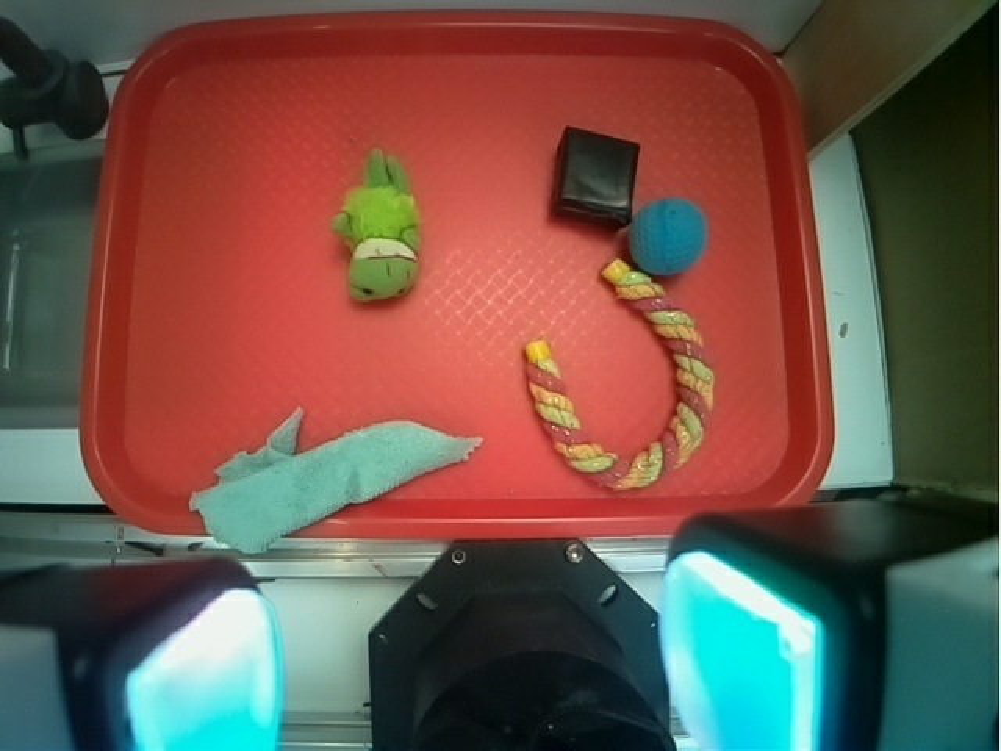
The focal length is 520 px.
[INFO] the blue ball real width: 4.1 centimetres
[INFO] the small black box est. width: 4.3 centimetres
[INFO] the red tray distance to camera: 28.5 centimetres
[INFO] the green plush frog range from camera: 26.8 centimetres
